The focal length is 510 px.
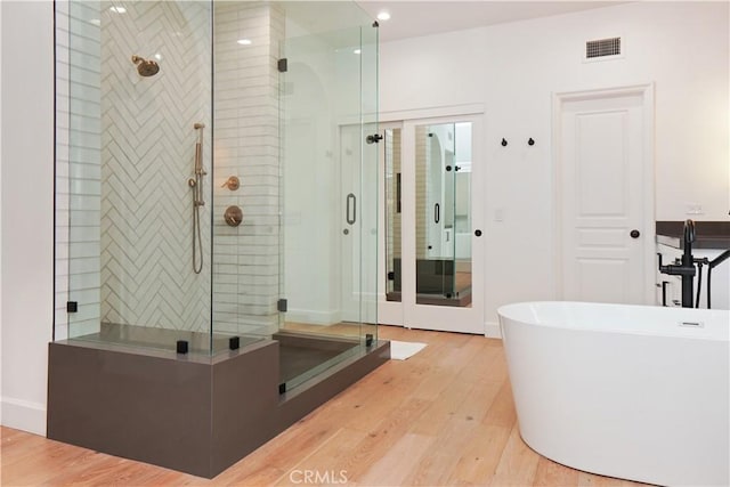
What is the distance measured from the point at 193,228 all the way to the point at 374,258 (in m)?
1.65

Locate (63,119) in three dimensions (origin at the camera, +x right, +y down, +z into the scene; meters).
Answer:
(-1.38, -0.57, 2.33)

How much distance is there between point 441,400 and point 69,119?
2343mm

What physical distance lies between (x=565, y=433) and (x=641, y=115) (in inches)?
117

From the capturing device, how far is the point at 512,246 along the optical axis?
4.34 meters

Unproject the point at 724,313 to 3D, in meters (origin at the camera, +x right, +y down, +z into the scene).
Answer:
(1.68, 0.32, 2.37)

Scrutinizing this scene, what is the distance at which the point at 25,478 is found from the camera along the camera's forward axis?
1904 millimetres

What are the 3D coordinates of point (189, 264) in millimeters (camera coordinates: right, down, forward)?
(-822, 96, 2385)

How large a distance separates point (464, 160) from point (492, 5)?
126 cm

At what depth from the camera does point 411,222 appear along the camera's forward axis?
476 centimetres

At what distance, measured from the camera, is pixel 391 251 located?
4.84 meters

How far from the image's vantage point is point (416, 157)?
4738 mm

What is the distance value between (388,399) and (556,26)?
10.8ft

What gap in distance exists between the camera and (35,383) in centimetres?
234

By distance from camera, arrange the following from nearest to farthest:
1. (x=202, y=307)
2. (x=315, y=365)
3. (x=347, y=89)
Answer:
(x=202, y=307)
(x=315, y=365)
(x=347, y=89)

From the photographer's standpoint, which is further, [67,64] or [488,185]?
[488,185]

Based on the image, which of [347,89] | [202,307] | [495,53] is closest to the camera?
[202,307]

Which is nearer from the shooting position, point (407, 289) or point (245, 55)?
point (245, 55)

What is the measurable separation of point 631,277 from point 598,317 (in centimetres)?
161

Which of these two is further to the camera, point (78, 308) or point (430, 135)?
point (430, 135)

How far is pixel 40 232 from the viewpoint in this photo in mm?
2330

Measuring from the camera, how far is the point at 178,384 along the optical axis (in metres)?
1.97

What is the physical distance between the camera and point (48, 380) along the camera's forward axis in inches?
89.9
